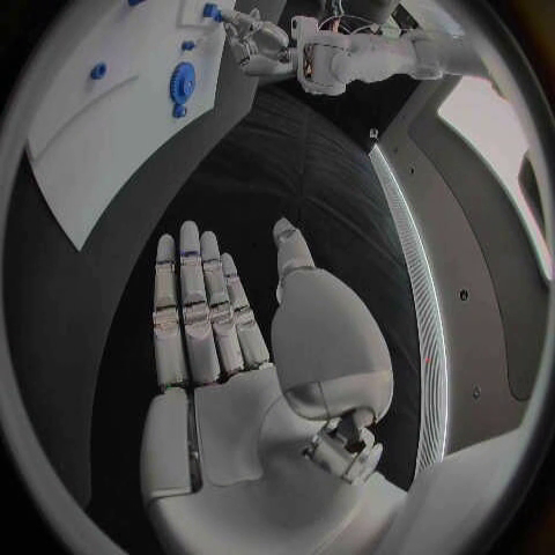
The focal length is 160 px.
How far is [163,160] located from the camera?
0.671ft

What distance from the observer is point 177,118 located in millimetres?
187
